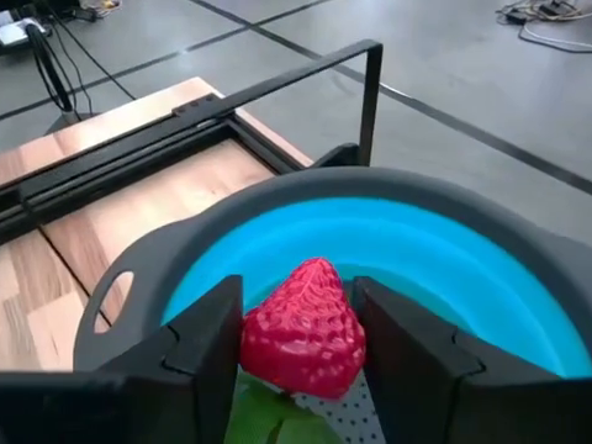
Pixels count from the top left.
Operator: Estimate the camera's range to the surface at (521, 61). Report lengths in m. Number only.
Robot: 2.343
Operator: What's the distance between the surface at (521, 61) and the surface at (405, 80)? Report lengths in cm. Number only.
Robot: 66.0
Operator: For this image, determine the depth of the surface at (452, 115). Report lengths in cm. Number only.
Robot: 201.3
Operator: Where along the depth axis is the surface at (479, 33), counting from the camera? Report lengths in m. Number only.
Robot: 2.623
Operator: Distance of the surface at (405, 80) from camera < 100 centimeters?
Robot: no
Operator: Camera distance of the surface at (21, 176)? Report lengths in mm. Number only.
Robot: 430
